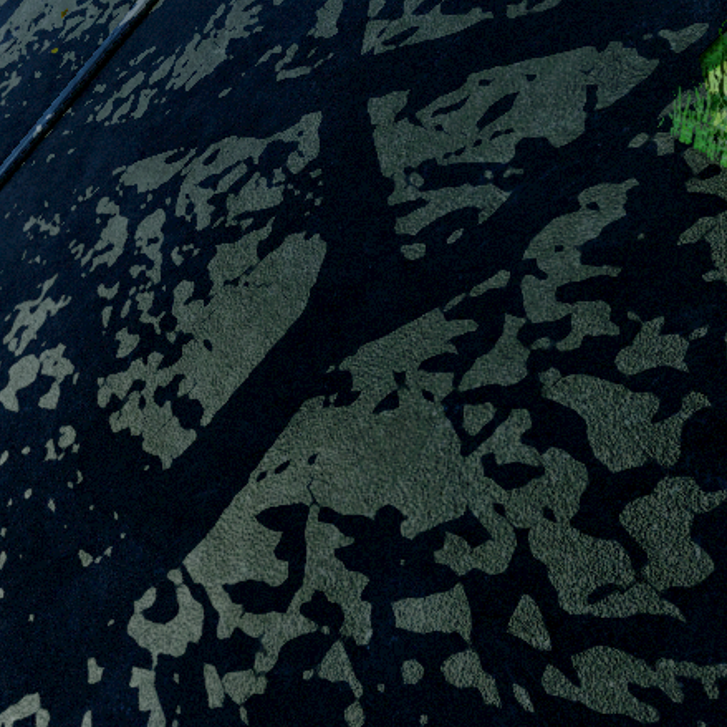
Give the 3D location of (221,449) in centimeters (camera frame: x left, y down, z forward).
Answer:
(67, 42, 249)

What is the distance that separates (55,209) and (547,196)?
358 centimetres

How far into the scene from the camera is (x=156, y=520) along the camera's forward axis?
2521mm

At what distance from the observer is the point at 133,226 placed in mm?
3468

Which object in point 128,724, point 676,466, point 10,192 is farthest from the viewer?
point 10,192

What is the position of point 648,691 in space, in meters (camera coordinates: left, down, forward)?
(-0.80, 0.92, 1.40)

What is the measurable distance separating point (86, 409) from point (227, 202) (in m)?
1.42

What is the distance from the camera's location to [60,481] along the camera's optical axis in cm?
293

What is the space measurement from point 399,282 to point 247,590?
1.46 metres

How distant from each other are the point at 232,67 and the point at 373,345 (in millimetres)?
2369

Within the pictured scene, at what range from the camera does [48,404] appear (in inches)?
127

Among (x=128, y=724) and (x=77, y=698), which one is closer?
(x=128, y=724)

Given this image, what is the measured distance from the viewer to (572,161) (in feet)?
7.18

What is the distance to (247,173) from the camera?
3104 mm

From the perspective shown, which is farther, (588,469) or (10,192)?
(10,192)

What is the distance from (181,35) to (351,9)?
160cm

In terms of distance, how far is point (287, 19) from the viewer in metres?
3.47

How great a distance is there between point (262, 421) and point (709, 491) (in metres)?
1.75

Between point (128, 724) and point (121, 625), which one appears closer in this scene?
point (128, 724)

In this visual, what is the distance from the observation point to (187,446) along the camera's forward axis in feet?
8.51

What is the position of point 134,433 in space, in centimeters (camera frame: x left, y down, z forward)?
(120, 38, 279)

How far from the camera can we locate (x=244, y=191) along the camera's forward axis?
3.06 meters

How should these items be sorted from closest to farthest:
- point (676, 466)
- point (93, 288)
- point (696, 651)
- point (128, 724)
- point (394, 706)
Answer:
point (696, 651), point (676, 466), point (394, 706), point (128, 724), point (93, 288)
